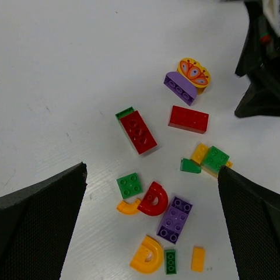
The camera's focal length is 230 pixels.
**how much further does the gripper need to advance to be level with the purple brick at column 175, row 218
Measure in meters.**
0.047

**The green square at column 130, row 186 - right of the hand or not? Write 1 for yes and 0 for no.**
0

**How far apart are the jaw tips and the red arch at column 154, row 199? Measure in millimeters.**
211

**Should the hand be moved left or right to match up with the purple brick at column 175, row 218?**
right

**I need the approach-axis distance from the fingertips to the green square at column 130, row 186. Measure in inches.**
3.4

